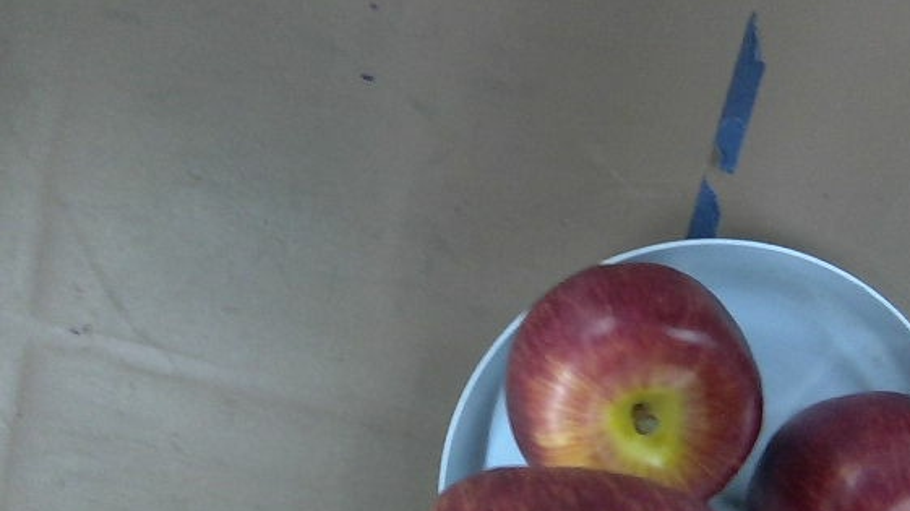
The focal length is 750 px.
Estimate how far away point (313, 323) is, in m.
0.277
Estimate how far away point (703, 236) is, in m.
0.267
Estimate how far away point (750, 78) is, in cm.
25.8
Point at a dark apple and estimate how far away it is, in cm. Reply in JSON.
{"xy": [633, 378], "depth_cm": 20.3}
